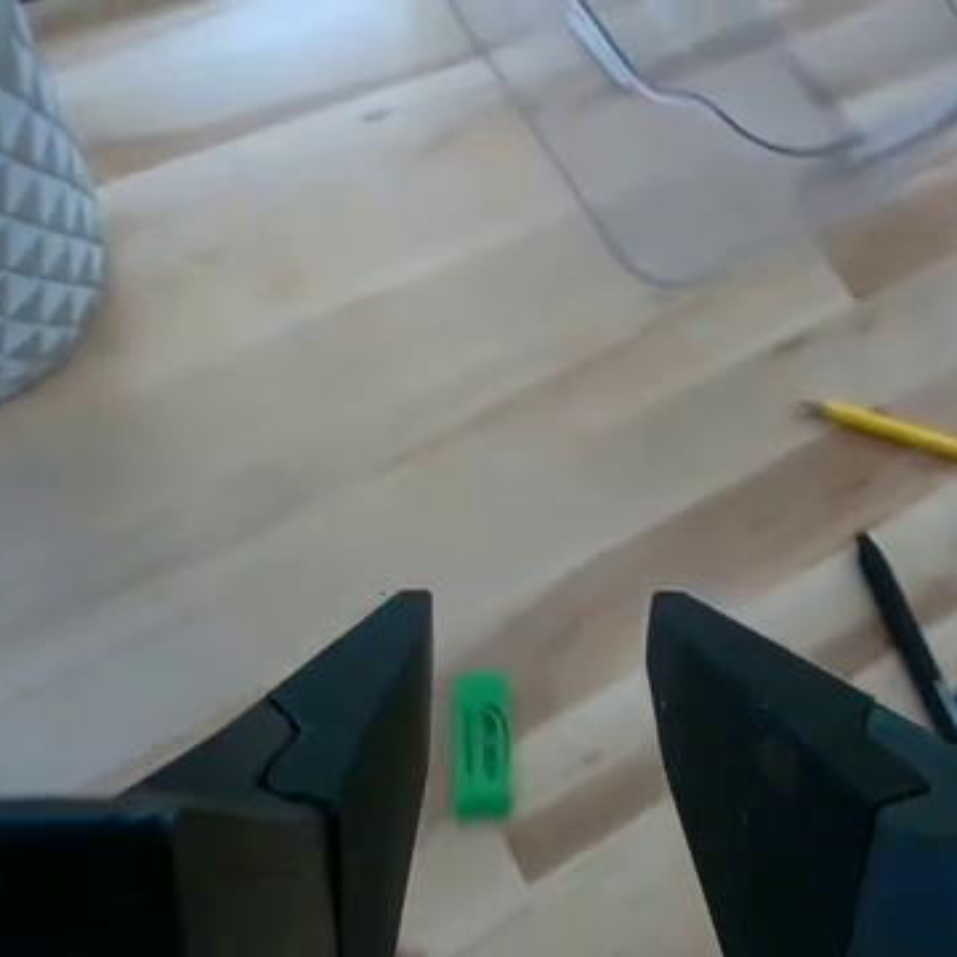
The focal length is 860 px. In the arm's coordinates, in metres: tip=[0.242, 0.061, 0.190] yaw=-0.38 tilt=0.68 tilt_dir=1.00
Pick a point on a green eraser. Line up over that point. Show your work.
Green eraser: pixel (479, 687)
Spot straight below the gripper: (418, 720)
Gap right in the picture ≈ 0.021 m
Gap up in the picture ≈ 0.012 m
Picture right, in the arm's axes = (cos(yaw), sin(yaw)) = (cos(-0.38), sin(-0.38)) = (0.929, -0.371)
Picture up, in the arm's axes = (-sin(yaw), cos(yaw)) = (0.371, 0.929)
Move = gap right × picture right + gap up × picture up = 0.021 × (0.929, -0.371) + 0.012 × (0.371, 0.929) = (0.024, 0.003) m
New position = tip + move = (0.242, 0.061) + (0.024, 0.003) = (0.266, 0.064) m
Distance to move = √(0.024² + 0.003²) = 0.024 m
Already lined up (within 0.02 m)? 0.024 ≥ 0.02, so no
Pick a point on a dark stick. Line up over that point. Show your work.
Dark stick: pixel (875, 567)
Spot straight below the gripper: (418, 720)
Gap right in the picture ≈ 0.179 m
Gap up in the picture ≈ 0.059 m
Picture right, in the arm's axes = (cos(yaw), sin(yaw)) = (cos(-0.38), sin(-0.38)) = (0.929, -0.371)
Picture up, in the arm's axes = (-sin(yaw), cos(yaw)) = (0.371, 0.929)
Move = gap right × picture right + gap up × picture up = 0.179 × (0.929, -0.371) + 0.059 × (0.371, 0.929) = (0.188, -0.012) m
New position = tip + move = (0.242, 0.061) + (0.188, -0.012) = (0.430, 0.049) m
Distance to move = √(0.188² + (-0.012)²) = 0.188 m
Already lined up (within 0.02 m)? 0.188 ≥ 0.02, so no
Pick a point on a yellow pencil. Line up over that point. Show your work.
Yellow pencil: pixel (851, 416)
Spot straight below the gripper: (418, 720)
Gap right in the picture ≈ 0.177 m
Gap up in the picture ≈ 0.122 m
Picture right, in the arm's axes = (cos(yaw), sin(yaw)) = (cos(-0.38), sin(-0.38)) = (0.929, -0.371)
Picture up, in the arm's axes = (-sin(yaw), cos(yaw)) = (0.371, 0.929)
Move = gap right × picture right + gap up × picture up = 0.177 × (0.929, -0.371) + 0.122 × (0.371, 0.929) = (0.210, 0.048) m
New position = tip + move = (0.242, 0.061) + (0.210, 0.048) = (0.452, 0.109) m
Distance to move = √(0.210² + 0.048²) = 0.215 m
Already lined up (within 0.02 m)? 0.215 ≥ 0.02, so no
